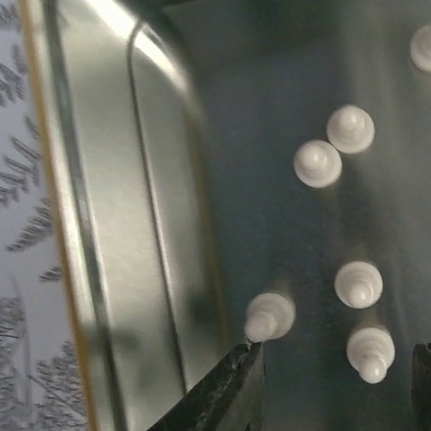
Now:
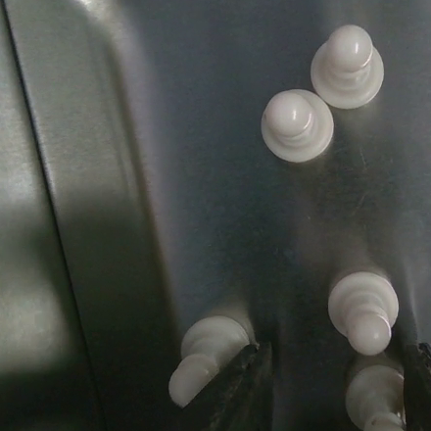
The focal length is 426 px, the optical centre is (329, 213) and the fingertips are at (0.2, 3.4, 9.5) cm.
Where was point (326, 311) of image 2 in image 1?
[333, 287]
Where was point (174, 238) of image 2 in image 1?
[232, 236]
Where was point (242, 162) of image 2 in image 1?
[279, 185]
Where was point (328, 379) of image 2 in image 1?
[335, 336]
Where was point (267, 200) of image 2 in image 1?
[296, 211]
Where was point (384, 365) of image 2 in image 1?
[375, 328]
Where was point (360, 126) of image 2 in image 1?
[359, 165]
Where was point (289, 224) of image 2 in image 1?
[311, 228]
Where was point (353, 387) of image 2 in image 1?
[352, 341]
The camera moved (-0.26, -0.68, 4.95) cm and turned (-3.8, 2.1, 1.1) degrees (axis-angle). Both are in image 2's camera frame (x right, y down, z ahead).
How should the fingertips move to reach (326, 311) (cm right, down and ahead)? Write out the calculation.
Same point in image 1: (333, 287)
Lens distortion: small
Without the rotation = (333, 287) rotated by (3.8, -2.1, -1.1) degrees = (319, 258)
Parallax in y = 258 - 311 = -53 px
Pixels from centre = 258 - 213 = 45 px
Depth = (focal length * move down - pixels from centre * move ahead) / parallax = (426 * (-0.68) - 45 * 4.95) / (-53) = (-289.68 - 222.75) / (-53) = -512.43 / (-53) = 9.7 cm
Right of the camera = (x - centre x) * depth / focal length = (326 - 329) * 9.7 / 426 = -0.1 cm
Down from the camera = (y - centre y) * depth / focal length = (311 - 213) * 9.7 / 426 = 2.2 cm
From the fingertips = (right, down, depth) - fingertips = (-0.1, 2.2, 9.7) - (0.2, 3.4, 9.5) = (-0.3, -1.2, 0.2) cm
Would closing now pinch that exact spot? maybe
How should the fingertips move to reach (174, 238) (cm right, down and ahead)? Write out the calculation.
Same point in image 1: (232, 236)
Lens distortion: small
Without the rotation = (232, 236) rotated by (3.8, -2.1, -1.1) degrees = (216, 210)
Parallax in x = 216 - 174 = 42 px
Pixels from centre = 216 - 329 = -113 px
Depth = (focal length * move right - pixels from centre * move ahead) / parallax = (426 * (-0.26) - (-113) * 4.95) / 42 = (-110.76 - (-559.35)) / 42 = 448.59 / 42 = 10.7 cm
Right of the camera = (x - centre x) * depth / focal length = (174 - 329) * 10.7 / 426 = -3.9 cm
Down from the camera = (y - centre y) * depth / focal length = (238 - 213) * 10.7 / 426 = 0.6 cm
From the fingertips = (right, down, depth) - fingertips = (-3.9, 0.6, 10.7) - (0.2, 3.4, 9.5) = (-4.1, -2.8, 1.2) cm
Would closing now pinch that exact spot? no
